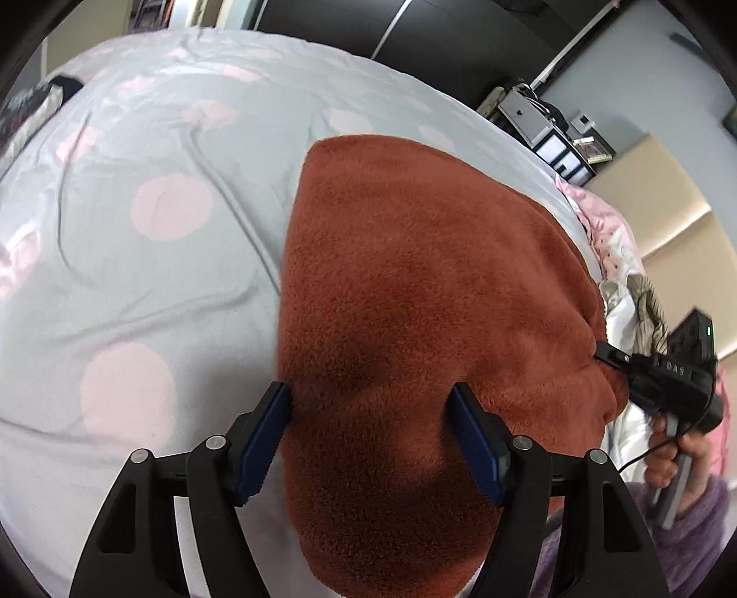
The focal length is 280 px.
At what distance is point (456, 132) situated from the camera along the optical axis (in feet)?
1.620

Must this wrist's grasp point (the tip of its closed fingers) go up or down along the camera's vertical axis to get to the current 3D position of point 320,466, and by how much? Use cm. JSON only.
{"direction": "down", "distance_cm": 2.9}

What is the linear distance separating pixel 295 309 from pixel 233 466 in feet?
0.261

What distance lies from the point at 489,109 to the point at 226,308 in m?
1.684

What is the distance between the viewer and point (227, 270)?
0.177 meters

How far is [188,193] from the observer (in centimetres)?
18.8

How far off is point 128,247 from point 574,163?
1469 mm

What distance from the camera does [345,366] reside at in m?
0.116

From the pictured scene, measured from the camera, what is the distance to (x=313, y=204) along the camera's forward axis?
16.1 cm

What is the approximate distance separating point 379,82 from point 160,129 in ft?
1.634

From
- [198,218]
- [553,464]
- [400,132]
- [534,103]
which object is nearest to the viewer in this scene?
[553,464]

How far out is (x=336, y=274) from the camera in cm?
13.4

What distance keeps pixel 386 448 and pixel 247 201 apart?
21.1 cm

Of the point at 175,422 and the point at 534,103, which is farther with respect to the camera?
the point at 534,103

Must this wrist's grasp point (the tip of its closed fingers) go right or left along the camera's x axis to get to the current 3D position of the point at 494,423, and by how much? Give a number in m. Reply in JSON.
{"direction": "right", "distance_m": 0.043}

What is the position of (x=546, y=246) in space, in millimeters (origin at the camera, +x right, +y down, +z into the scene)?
(165, -61, 219)

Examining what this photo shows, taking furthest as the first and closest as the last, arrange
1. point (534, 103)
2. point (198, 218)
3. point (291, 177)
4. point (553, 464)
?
1. point (534, 103)
2. point (291, 177)
3. point (198, 218)
4. point (553, 464)

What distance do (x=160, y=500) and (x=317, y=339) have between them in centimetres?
9.0

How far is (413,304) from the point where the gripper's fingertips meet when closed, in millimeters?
44

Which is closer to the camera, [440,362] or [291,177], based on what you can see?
[440,362]

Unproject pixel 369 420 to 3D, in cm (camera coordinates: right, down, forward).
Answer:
(0.1, 4.3, 10.7)

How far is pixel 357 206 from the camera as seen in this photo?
15.8 centimetres

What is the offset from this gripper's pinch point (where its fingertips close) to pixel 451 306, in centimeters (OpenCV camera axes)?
(4.2, -3.8, 0.7)

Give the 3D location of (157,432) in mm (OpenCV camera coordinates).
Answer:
(-120, 68, 117)

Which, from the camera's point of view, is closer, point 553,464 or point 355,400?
point 553,464

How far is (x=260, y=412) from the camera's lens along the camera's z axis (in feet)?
0.290

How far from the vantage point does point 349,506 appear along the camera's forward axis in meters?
0.095
